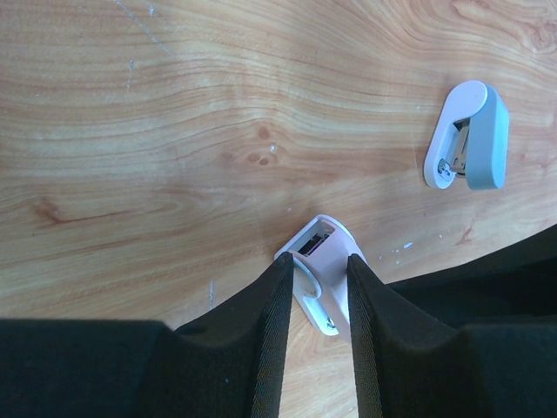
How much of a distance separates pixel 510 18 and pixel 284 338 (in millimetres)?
289

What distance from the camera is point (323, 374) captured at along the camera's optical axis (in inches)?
7.88

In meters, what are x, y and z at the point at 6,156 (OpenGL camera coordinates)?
(-0.073, 0.014, -0.109)

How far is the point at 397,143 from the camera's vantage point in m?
0.206

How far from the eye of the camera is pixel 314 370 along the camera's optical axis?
0.196 meters

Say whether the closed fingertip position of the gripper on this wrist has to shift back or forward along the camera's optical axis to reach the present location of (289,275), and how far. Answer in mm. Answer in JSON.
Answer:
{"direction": "back", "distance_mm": 21}

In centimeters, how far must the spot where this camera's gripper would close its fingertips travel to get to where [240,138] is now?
5.6

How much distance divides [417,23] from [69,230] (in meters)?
0.194

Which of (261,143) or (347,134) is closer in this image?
(261,143)

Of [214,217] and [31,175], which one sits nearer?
[31,175]

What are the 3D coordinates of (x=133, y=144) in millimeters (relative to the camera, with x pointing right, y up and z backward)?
(-46, 21, -127)

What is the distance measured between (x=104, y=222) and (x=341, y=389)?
0.527 ft

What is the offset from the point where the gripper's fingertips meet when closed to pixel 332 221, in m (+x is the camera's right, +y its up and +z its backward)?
(0.008, 0.015, -0.011)

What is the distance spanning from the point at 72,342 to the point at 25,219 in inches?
3.75

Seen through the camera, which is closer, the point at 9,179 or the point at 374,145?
the point at 9,179

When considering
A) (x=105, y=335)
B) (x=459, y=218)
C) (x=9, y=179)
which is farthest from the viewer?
(x=459, y=218)

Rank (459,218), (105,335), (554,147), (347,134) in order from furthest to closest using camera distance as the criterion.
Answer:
(554,147)
(459,218)
(347,134)
(105,335)

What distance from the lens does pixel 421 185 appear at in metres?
0.227

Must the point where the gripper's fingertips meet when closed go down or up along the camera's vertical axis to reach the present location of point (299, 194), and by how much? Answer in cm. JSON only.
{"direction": "up", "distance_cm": 2.7}

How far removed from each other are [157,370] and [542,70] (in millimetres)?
396

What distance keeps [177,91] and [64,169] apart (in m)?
0.043

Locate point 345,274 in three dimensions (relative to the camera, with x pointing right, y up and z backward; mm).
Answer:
(27, -27, -151)

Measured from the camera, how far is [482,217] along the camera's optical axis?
28.5 centimetres

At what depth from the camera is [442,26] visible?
21.4cm

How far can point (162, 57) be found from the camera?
0.418ft

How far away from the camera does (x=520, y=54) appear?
28.0 centimetres

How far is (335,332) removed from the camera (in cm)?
18.6
